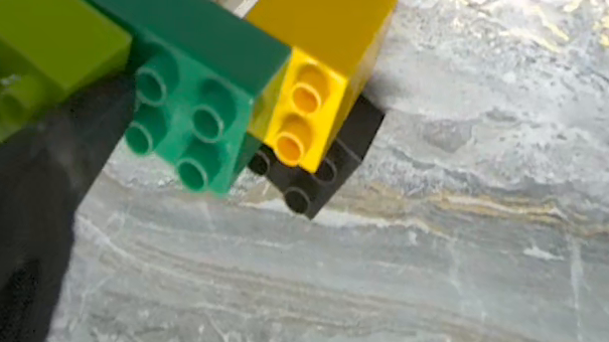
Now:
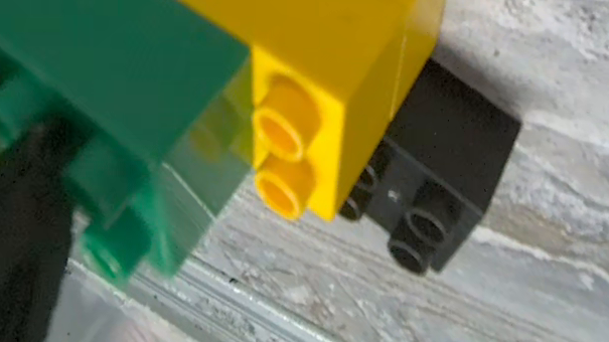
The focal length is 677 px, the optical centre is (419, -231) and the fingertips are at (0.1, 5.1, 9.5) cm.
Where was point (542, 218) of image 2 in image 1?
[385, 188]
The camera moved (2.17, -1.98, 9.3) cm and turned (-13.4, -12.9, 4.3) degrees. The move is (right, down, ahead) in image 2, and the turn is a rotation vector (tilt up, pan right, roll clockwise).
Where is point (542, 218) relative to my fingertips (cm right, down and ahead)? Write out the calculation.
In image 1: (385, 188)
Lens distortion: small
Without the rotation = (385, 188) rotated by (13.4, 12.9, -4.3) degrees = (558, -6)
Disparity in y = -6 − 218 = -224 px
Pixels from centre = -6 − (-231) = 225 px
Depth = (focal length × move down − pixels from centre × move ahead) ÷ disparity = (677 × (-1.98) − 225 × 9.3) ÷ (-224) = (-1340.46 − 2092.5) ÷ (-224) = -3432.96 ÷ (-224) = 15.3 cm
Right of the camera ≈ 2.8 cm
Down from the camera ≈ 9.5 cm
From the fingertips = (right, down, depth) − fingertips = (2.8, 9.5, 15.3) − (0.1, 5.1, 9.5) = (2.7, 4.4, 5.8) cm
Between the fingers? no
